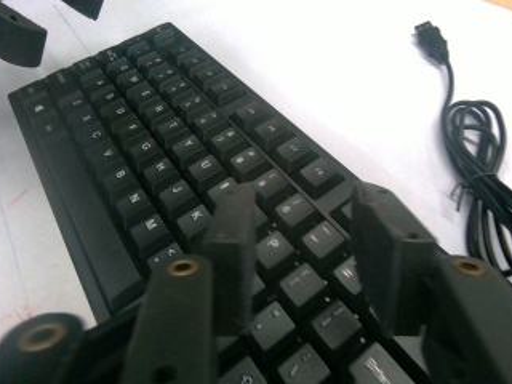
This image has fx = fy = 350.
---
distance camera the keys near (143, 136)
About 19.5cm

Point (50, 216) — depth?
About 19.4cm

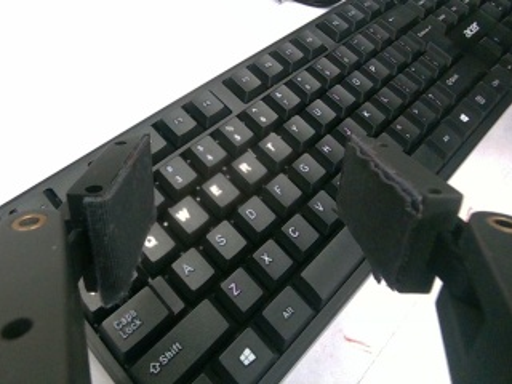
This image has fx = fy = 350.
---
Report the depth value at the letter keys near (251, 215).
About 15.5cm

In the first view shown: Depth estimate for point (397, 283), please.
About 7.1cm

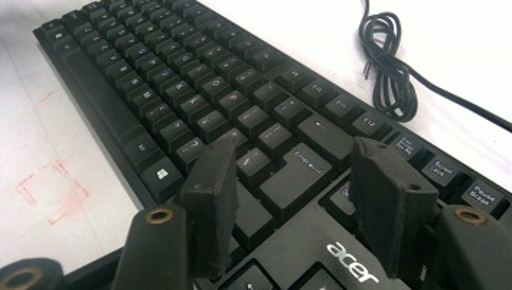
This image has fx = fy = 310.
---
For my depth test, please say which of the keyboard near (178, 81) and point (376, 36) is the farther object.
Point (376, 36)

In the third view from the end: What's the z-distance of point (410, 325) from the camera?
About 7.3cm

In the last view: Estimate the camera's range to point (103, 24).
About 26.5cm

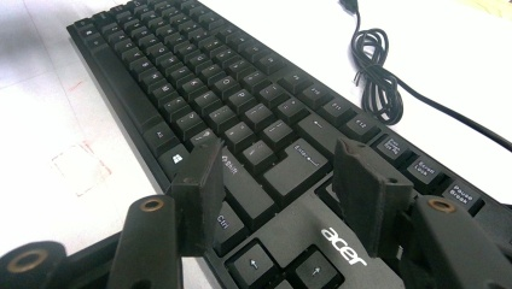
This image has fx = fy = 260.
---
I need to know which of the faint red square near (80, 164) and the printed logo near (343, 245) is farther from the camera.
The faint red square

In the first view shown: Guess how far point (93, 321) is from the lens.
About 15.5cm

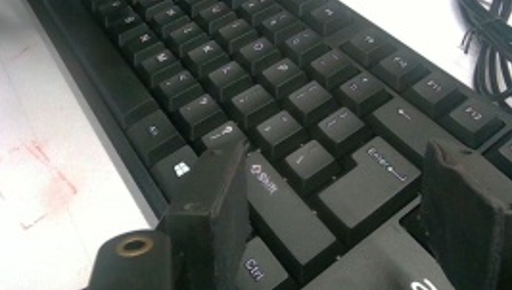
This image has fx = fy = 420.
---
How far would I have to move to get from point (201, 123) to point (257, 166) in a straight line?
About 3.1cm

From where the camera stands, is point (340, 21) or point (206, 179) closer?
Point (206, 179)

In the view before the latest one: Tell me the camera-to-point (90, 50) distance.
About 23.0cm

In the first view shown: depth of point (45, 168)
About 19.6cm

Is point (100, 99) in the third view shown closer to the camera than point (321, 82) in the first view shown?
Yes

